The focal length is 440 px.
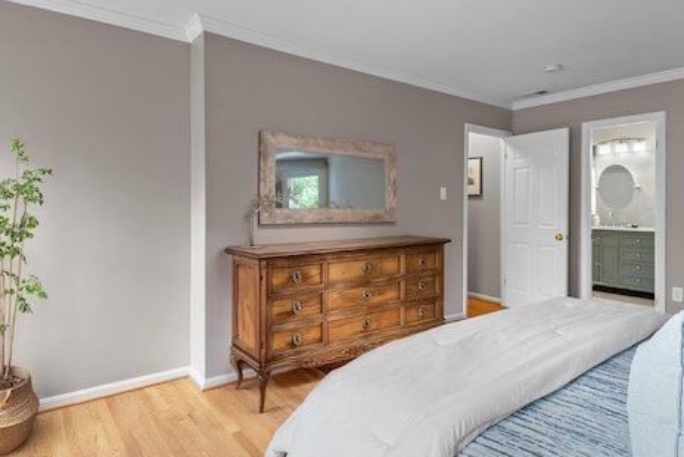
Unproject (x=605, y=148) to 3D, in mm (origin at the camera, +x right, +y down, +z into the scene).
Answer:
(3803, -1163, 6178)

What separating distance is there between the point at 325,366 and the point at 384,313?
0.66 m

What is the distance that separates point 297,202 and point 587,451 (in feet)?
8.36

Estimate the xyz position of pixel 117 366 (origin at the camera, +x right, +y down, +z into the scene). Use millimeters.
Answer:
(-1450, 887, 2924)

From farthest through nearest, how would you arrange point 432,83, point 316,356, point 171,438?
1. point 432,83
2. point 316,356
3. point 171,438

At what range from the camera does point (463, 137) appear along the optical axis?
179 inches

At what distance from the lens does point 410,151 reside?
4085 millimetres

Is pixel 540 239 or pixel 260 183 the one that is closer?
pixel 260 183

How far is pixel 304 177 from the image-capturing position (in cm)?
337

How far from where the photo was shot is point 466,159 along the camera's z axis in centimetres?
458

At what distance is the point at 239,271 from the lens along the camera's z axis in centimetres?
293

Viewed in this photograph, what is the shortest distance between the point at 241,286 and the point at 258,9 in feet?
5.79

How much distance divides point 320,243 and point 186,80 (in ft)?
4.87

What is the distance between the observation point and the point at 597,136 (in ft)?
20.2

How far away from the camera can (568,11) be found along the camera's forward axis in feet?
8.80

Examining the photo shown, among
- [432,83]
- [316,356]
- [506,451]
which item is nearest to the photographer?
[506,451]

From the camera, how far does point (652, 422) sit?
2.99ft

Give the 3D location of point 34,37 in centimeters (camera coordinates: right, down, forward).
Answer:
(-178, -111, 257)

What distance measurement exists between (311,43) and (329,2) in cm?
68

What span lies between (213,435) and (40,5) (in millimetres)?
2631

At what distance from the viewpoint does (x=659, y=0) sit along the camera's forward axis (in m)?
2.53

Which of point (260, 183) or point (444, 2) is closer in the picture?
point (444, 2)
